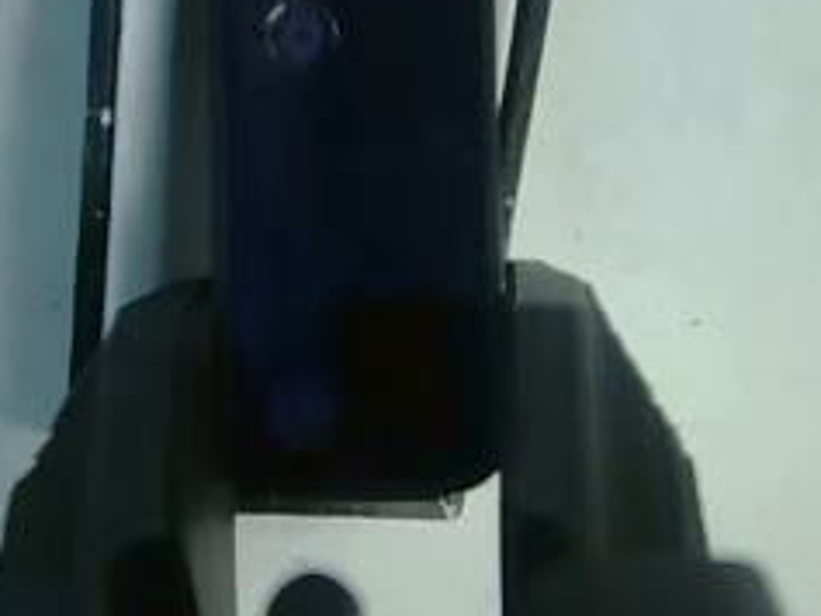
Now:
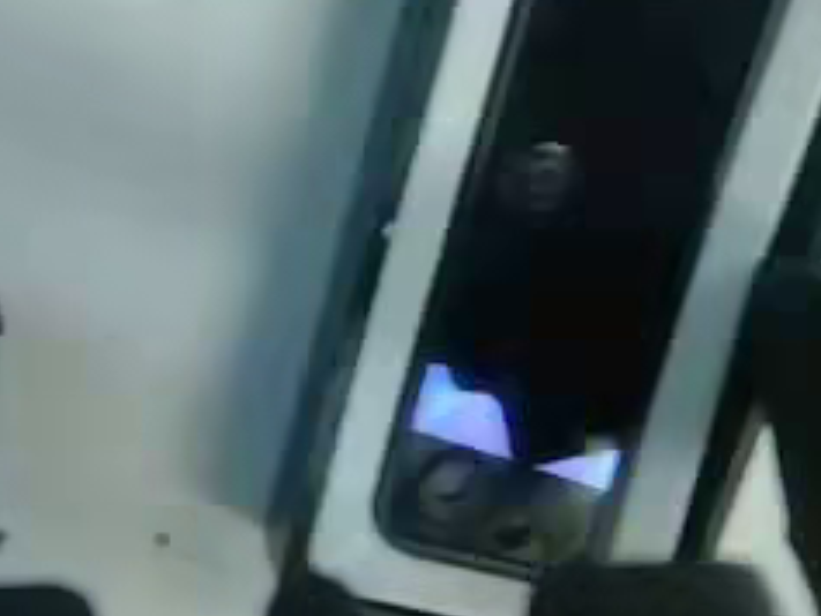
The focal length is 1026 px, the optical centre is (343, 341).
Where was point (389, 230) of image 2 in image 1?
[110, 117]
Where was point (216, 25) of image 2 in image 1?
out of view
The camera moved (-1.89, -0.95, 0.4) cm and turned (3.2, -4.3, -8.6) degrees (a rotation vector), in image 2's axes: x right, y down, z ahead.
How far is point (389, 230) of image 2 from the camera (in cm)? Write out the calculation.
Same point in image 1: (110, 117)
Lens distortion: small
Corrected for the turn = (110, 117) rotated by (-3.2, 4.3, 8.6) degrees = (222, 153)
Disparity in x = 222 − 389 = -167 px
Pixels from centre = 222 − 343 = -121 px
Depth = (focal length × move right − pixels from centre × move ahead) / disparity = (1026 × (-1.89) − (-121) × 0.4) / (-167) = (-1939.14 − (-48.4)) / (-167) = -1890.74 / (-167) = 11.3 cm
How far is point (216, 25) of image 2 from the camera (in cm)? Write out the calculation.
Same point in image 1: out of view, so can't triangulate
Depth by eye ≈ 12.4 cm
